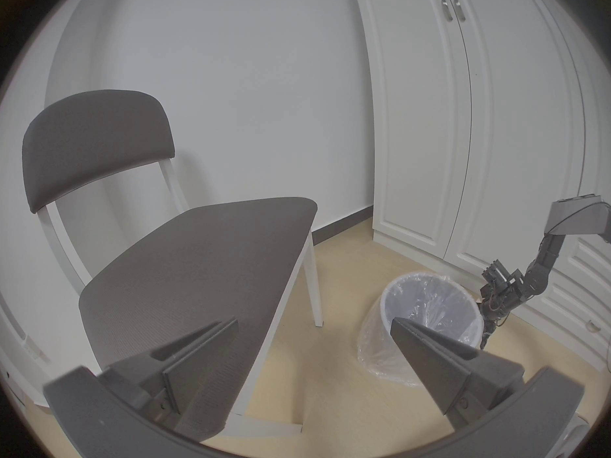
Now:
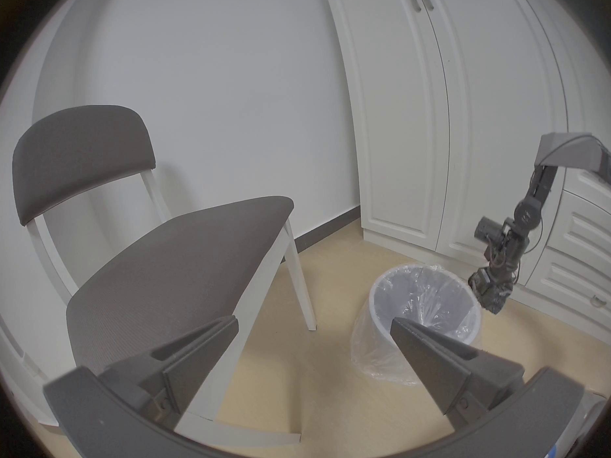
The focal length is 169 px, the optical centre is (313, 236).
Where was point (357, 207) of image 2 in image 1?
[369, 207]
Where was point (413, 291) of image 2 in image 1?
[420, 298]
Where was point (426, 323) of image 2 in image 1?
[430, 329]
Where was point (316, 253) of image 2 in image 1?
[326, 250]
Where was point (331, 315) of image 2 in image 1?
[338, 313]
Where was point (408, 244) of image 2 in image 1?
[417, 249]
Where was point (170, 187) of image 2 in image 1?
[188, 176]
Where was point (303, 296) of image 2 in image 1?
[315, 294]
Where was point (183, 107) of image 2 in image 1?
[205, 97]
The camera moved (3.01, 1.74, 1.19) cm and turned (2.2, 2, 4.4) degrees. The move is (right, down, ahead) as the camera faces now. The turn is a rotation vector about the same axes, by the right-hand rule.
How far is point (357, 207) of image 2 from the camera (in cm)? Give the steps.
Match in image 1: (369, 207)
Lens distortion: small
Without the rotation = (369, 207) rotated by (-2.2, -2, -4.4) degrees = (360, 210)
Parallax in x = 360 − 357 = 3 px, too small to triangulate
Depth by eye ≈ 115.9 cm
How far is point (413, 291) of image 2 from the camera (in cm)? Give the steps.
Match in image 1: (420, 298)
Lens distortion: too large to triangulate
Depth by eye ≈ 36.9 cm
